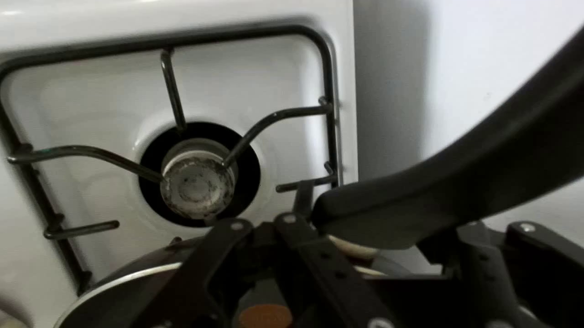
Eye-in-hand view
**Depth of the handle at (428, 204) from the viewer in millimetres? Answer in JSON.**
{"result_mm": 103}

**Is the spot at (169, 117) nearer than 200 mm to the camera or not? Answer in JSON.**
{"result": false}

**Check whether the spot at (197, 17) lies at a greater depth than the spot at (440, 177). Answer in JSON.**
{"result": true}

**Need depth of the spot at (53, 210) from the camera. Give it in millimetres. Answer in JSON.**
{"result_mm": 255}

**What's the distance from my viewpoint to the spot at (228, 191) in millimetres? Answer in JSON.**
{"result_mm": 281}

**What's the depth of the spot at (420, 73) in this frame in millimetres? Answer in JSON.**
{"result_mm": 311}

**What's the range from the camera to the spot at (203, 205) in millimetres? Answer in JSON.**
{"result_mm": 281}

